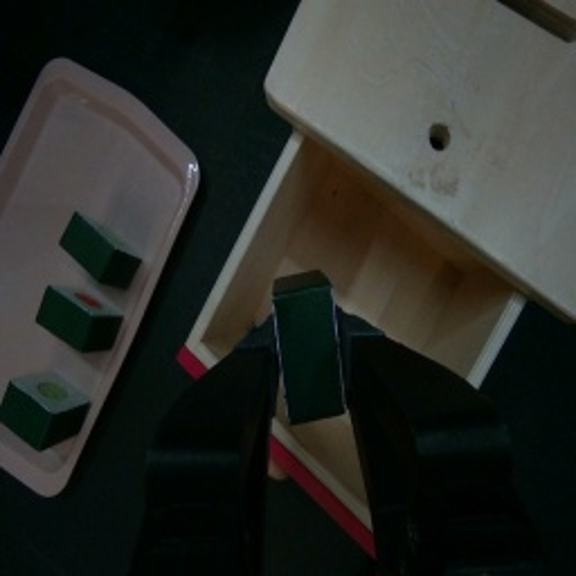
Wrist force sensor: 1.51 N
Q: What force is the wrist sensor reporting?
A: The wrist sensor is reporting a force of 1.51 N.
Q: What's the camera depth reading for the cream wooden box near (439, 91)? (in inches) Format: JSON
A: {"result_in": 5.7}
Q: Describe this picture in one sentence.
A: A dark gripper holds a green block over an open wooden drawer with a red front edge, next to a pink tray holding three more green blocks.
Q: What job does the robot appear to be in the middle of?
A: Moving a block at the drawer
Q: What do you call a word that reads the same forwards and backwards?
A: A word like that is called a palindrome.
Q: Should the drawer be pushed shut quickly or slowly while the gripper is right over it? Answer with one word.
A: Slowly
